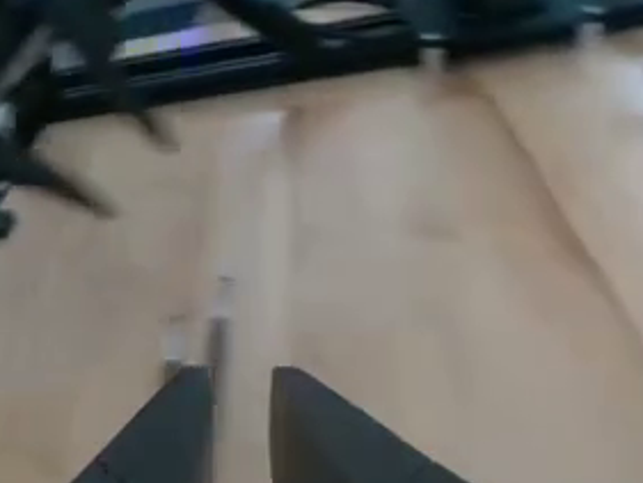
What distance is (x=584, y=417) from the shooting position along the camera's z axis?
289 millimetres

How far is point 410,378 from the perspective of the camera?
312 mm

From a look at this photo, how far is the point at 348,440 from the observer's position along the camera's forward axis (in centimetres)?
8.1

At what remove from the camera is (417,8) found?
61.1 cm

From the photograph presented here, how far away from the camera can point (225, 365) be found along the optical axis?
0.328 meters

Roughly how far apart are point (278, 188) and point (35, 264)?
5.98 inches

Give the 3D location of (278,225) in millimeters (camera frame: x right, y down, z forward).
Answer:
(-26, -9, 419)

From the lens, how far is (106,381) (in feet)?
1.068

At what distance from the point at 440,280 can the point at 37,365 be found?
0.643 feet

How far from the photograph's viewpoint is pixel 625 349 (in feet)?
1.040

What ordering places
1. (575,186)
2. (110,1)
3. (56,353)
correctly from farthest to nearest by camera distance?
(575,186) → (56,353) → (110,1)

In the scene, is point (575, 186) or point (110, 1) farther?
point (575, 186)

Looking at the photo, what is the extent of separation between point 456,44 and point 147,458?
1.747ft

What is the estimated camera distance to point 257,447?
28.7cm

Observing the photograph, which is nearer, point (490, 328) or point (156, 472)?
point (156, 472)

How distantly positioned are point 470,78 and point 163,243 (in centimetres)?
25.9

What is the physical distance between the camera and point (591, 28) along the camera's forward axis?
22.45 inches

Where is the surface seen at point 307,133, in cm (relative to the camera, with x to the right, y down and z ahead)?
(-1.2, -7.2, 51.2)

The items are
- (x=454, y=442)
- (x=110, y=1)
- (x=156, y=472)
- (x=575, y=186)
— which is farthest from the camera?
(x=575, y=186)

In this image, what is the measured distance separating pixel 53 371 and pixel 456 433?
18.1 centimetres

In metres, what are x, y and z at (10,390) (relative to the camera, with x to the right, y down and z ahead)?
(-0.145, 0.070, 0.324)

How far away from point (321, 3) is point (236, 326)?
43.3 centimetres

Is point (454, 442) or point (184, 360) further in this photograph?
point (184, 360)
